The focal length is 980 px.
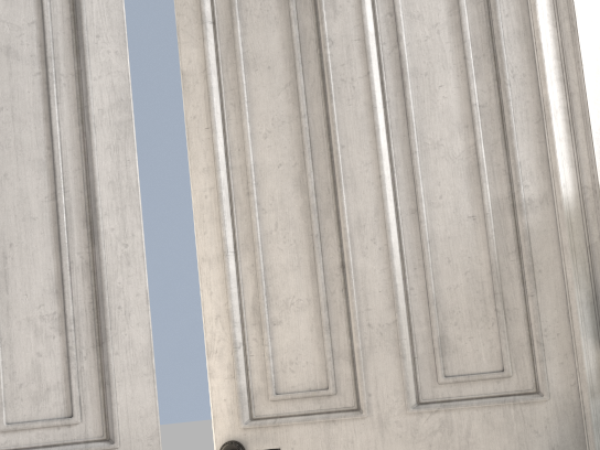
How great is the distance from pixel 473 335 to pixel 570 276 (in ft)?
1.00

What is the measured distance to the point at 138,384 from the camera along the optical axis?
2421 mm

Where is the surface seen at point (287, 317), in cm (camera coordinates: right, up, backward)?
(-4, -26, -279)

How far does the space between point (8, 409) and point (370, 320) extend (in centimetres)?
97

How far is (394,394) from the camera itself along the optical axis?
8.67ft

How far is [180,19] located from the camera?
3.00 metres

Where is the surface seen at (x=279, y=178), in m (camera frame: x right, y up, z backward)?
(-0.06, 0.14, -2.85)

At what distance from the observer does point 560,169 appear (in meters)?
2.55

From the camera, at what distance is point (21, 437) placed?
2400 mm

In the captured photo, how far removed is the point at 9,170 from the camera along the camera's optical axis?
8.23ft

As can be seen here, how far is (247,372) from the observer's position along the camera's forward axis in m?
2.81

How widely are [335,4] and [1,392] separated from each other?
1402mm

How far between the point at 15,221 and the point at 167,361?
137 feet

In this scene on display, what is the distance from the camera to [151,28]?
40982 mm

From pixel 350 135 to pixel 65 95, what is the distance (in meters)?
0.78

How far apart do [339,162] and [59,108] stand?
77 cm

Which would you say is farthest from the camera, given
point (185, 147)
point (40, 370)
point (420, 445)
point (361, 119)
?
point (185, 147)

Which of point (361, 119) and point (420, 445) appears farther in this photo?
point (361, 119)

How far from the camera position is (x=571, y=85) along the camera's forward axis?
2.59 m

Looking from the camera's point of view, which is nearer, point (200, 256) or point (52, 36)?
point (52, 36)

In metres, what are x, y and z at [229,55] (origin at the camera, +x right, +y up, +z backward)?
(-0.21, 0.50, -2.95)

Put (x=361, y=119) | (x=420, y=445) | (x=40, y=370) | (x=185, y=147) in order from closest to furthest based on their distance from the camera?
(x=40, y=370)
(x=420, y=445)
(x=361, y=119)
(x=185, y=147)

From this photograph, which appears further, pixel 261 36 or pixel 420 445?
pixel 261 36
